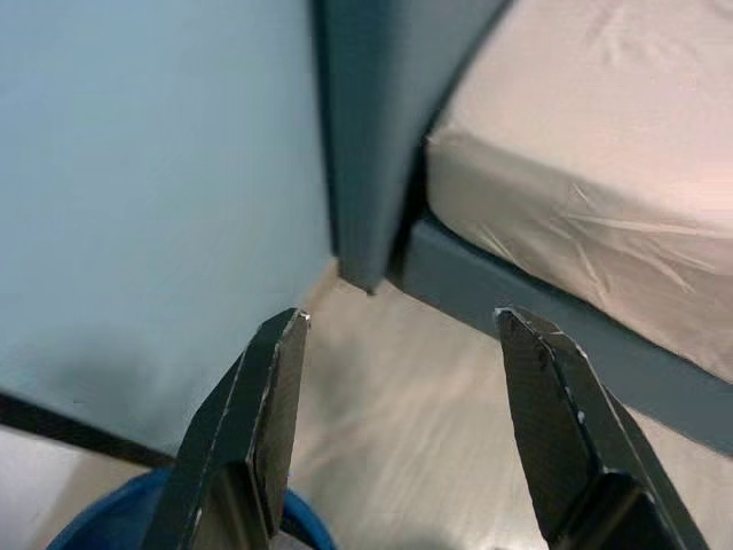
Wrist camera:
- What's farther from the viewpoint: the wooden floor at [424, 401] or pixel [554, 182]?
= wooden floor at [424, 401]
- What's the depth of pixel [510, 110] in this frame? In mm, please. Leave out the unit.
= 548
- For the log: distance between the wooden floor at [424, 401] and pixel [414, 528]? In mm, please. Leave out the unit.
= 193
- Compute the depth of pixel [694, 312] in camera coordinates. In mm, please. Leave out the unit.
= 537
